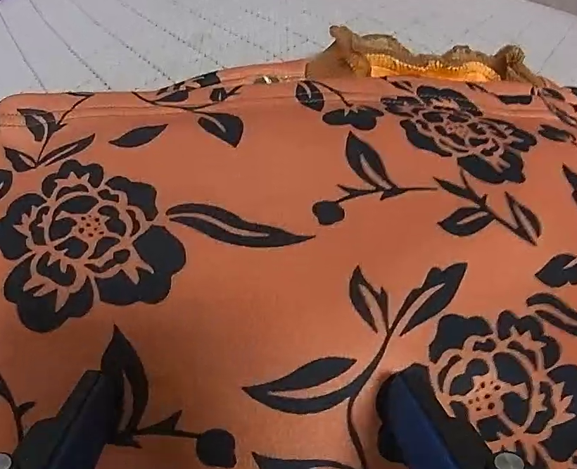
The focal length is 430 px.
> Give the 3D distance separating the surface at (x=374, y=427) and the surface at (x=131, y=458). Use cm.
~6.9 cm
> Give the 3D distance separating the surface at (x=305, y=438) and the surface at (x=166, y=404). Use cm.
~4.0 cm
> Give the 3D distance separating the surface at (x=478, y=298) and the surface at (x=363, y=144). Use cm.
~7.9 cm
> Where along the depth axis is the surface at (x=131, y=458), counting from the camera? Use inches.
~4.1 in
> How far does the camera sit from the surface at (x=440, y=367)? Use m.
~0.120 m
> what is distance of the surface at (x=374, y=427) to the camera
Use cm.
~11.1 cm
